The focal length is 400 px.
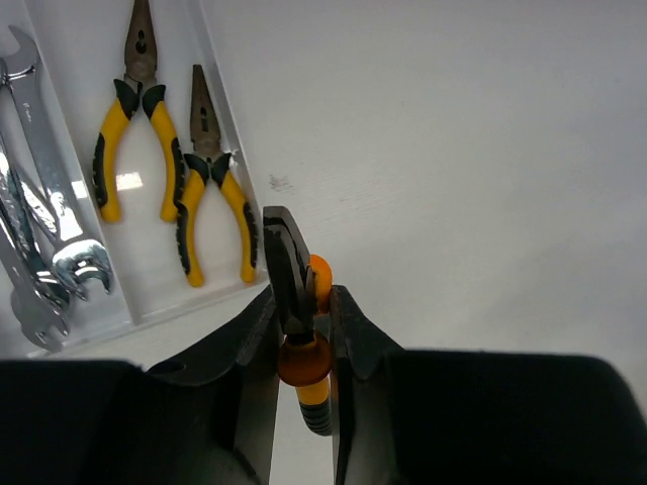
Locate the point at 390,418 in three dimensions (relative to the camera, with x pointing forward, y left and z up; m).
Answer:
(0.034, -0.006, -0.015)

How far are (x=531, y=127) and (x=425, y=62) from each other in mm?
142

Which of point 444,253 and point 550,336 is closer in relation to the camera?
point 444,253

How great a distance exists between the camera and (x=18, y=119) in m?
0.25

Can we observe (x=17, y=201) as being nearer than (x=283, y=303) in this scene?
No

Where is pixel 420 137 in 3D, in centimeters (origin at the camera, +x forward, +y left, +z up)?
(36.6, -9.3, 10.3)

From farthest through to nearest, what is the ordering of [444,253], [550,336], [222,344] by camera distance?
[550,336] → [444,253] → [222,344]

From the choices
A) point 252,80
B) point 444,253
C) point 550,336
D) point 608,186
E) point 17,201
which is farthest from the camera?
point 608,186

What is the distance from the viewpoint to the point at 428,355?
35 mm

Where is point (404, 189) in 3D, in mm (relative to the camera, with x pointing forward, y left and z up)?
(360, -78, 54)

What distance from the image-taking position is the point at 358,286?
0.34 metres

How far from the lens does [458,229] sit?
1.251ft

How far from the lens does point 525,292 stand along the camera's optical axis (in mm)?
412

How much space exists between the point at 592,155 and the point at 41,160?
53.3 cm

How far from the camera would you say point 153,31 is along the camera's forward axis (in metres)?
0.28

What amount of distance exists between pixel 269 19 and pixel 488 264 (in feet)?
0.99

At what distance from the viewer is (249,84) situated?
1.017ft

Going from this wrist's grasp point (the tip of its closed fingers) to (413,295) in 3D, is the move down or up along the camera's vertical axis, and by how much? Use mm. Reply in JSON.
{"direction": "down", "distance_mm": 26}

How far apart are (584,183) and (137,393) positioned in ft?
1.72

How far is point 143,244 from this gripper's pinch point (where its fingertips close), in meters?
0.18

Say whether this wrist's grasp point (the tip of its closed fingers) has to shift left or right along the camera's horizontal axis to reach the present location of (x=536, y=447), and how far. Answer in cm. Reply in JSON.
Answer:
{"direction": "right", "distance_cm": 2.2}

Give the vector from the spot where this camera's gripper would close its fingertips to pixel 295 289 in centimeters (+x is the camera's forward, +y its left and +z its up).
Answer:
(-4.7, 0.1, 0.7)

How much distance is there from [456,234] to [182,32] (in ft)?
0.95

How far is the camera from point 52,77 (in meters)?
0.26

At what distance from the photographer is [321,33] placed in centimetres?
33.2

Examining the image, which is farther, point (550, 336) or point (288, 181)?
point (550, 336)

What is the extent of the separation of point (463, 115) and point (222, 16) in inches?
9.26
